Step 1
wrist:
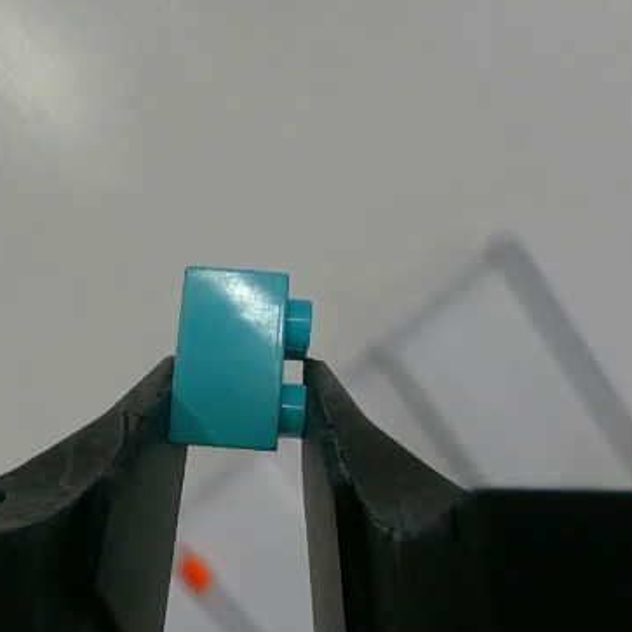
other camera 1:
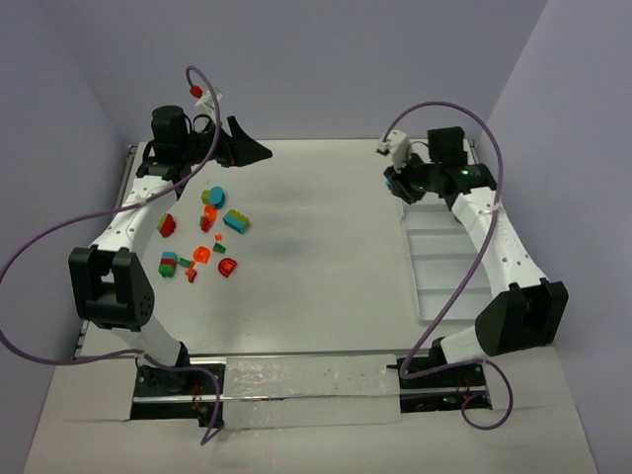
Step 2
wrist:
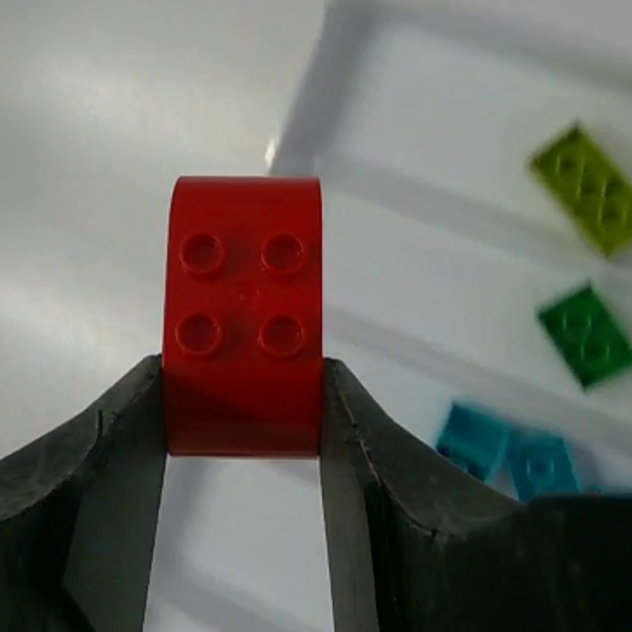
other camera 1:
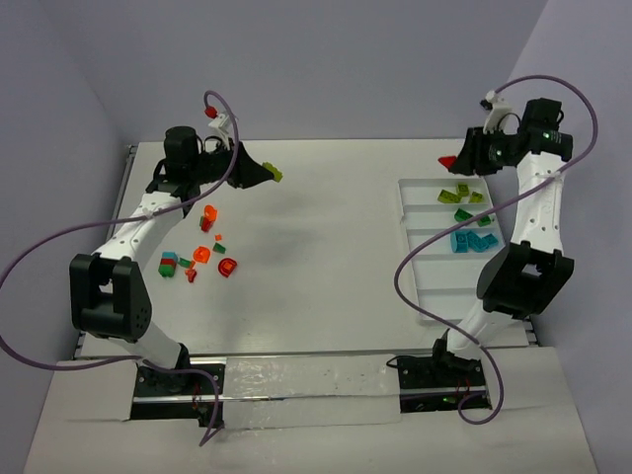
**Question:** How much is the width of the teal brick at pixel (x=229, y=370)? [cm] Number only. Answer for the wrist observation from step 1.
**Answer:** 2.0

